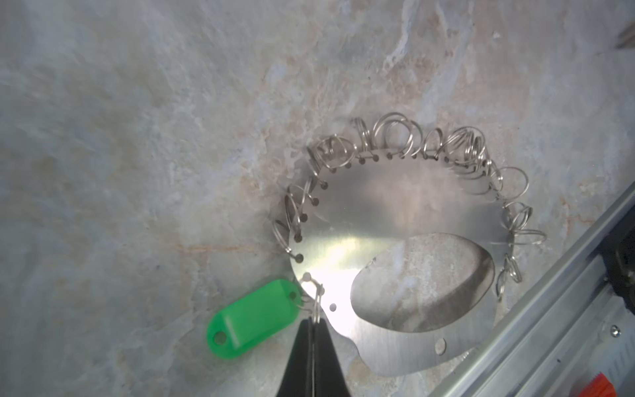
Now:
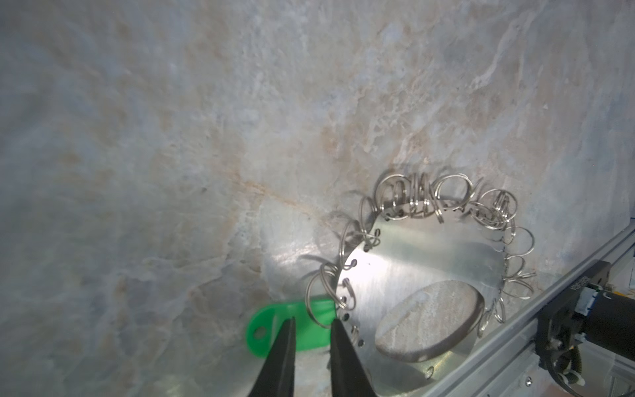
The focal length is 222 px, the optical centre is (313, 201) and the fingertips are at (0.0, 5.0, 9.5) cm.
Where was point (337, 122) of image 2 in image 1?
[251, 167]
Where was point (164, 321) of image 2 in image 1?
[161, 373]
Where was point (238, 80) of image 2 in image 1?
[156, 177]
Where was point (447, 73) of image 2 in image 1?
[351, 71]
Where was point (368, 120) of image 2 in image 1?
[282, 151]
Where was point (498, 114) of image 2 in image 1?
[432, 74]
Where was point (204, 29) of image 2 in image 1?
[119, 156]
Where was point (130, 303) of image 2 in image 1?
[131, 367]
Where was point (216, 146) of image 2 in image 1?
[156, 232]
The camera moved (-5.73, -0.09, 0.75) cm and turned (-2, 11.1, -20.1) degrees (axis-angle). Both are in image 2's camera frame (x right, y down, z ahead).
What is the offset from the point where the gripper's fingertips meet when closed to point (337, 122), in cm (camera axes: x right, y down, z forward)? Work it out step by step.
Match in image 1: (251, 167)
Lens distortion: small
Corrected for the turn = (251, 167) rotated by (2, -11.1, 20.1) degrees = (220, 128)
Parallax in x = 220 − 337 = -117 px
Pixels from centre = 220 − 313 = -93 px
Depth = (focal length × move right − pixels from centre × move ahead) / parallax = (222 × (-5.73) − (-93) × 0.75) / (-117) = (-1272.06 − (-69.75)) / (-117) = -1202.31 / (-117) = 10.3 cm
Right of the camera ≈ 1.1 cm
Down from the camera ≈ -3.4 cm
From the fingertips = (right, down, depth) − fingertips = (1.1, -3.4, 10.3) − (0.0, 5.0, 9.5) = (1.1, -8.4, 0.8) cm
Would closing now pinch that exact spot? no
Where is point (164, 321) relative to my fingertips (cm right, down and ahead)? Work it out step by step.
Match in image 1: (161, 373)
Lens distortion: small
Corrected for the turn = (161, 373) rotated by (2, -11.1, 20.1) degrees = (30, 313)
Parallax in x = 30 − 164 = -134 px
Pixels from centre = 30 − 313 = -283 px
Depth = (focal length × move right − pixels from centre × move ahead) / parallax = (222 × (-5.73) − (-283) × 0.75) / (-134) = (-1272.06 − (-212.25)) / (-134) = -1059.81 / (-134) = 7.9 cm
Right of the camera ≈ -5.3 cm
Down from the camera ≈ 4.0 cm
From the fingertips = (right, down, depth) − fingertips = (-5.3, 4.0, 7.9) − (0.0, 5.0, 9.5) = (-5.3, -1.0, -1.6) cm
Would closing now pinch that exact spot? no
